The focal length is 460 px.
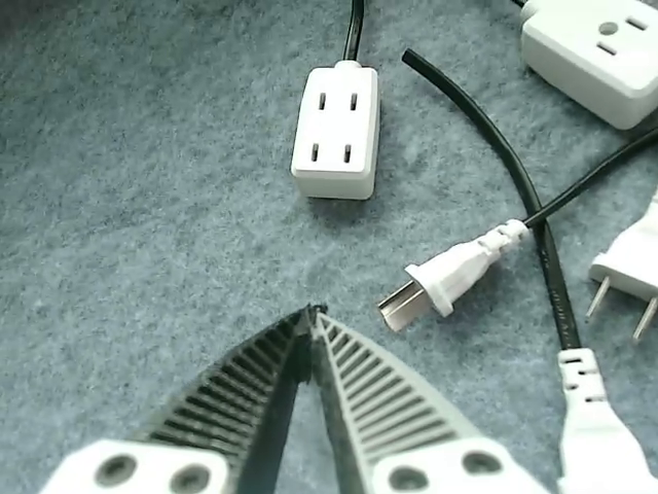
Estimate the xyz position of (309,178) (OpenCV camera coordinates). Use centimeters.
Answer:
(-0.7, -2.5, 17.0)

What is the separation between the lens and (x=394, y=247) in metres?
0.170

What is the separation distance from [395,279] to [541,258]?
0.048 meters

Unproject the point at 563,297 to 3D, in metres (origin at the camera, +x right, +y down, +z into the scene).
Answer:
(0.072, 0.016, 0.142)

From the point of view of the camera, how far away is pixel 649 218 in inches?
5.36

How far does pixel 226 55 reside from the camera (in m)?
0.236

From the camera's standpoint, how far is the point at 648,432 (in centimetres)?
12.6

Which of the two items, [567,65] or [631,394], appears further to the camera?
[567,65]

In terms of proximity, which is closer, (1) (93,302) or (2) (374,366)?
(2) (374,366)

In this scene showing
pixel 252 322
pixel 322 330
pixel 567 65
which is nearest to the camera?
pixel 322 330

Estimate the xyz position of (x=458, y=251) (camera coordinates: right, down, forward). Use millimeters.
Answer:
(40, 2, 144)

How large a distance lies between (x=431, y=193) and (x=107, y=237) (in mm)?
154

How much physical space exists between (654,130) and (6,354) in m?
0.283

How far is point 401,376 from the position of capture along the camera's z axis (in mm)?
100

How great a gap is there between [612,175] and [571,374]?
0.219 ft

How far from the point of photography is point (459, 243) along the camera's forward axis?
16.2cm

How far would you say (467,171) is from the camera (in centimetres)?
17.0

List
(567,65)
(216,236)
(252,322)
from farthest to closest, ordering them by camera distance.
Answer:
(216,236) → (252,322) → (567,65)

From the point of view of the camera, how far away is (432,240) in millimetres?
166

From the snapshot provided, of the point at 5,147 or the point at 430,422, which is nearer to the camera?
the point at 430,422

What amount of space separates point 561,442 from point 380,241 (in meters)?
0.084

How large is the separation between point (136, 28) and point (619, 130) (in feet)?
0.837

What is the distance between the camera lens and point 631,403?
130 mm
